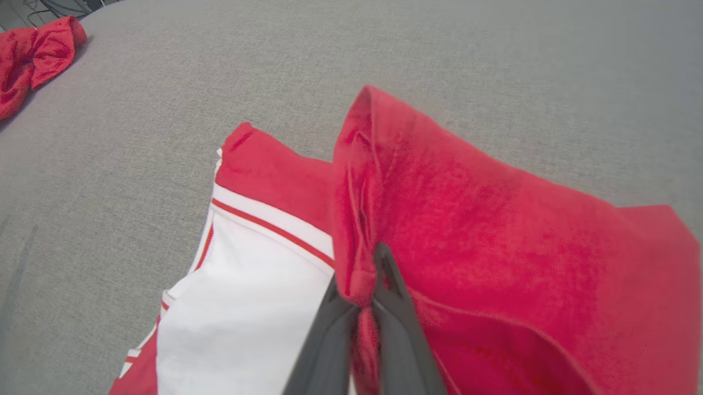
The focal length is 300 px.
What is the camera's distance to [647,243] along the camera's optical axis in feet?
0.447

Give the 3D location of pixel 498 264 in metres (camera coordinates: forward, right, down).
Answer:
(0.139, 0.068, 0.031)

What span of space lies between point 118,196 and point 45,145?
0.468ft

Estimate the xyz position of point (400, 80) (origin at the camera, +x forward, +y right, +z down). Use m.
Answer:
(0.228, 0.037, -0.087)

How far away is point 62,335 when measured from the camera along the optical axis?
204 mm

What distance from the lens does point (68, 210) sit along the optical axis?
9.63 inches

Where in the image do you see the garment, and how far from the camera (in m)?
(460, 227), 0.142 m

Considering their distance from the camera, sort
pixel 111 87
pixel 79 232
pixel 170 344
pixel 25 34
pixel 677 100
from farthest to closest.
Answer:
pixel 25 34, pixel 111 87, pixel 79 232, pixel 677 100, pixel 170 344

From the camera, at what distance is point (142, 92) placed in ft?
0.962

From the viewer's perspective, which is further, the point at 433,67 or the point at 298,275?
the point at 433,67

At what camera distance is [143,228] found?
0.217m

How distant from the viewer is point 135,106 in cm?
28.4

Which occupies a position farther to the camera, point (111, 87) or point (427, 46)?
point (111, 87)

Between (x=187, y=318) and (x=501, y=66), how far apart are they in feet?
0.840

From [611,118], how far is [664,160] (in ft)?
0.125

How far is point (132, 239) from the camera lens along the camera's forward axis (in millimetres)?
216

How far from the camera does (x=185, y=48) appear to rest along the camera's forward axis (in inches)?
12.54

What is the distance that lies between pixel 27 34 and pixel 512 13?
21.02 inches
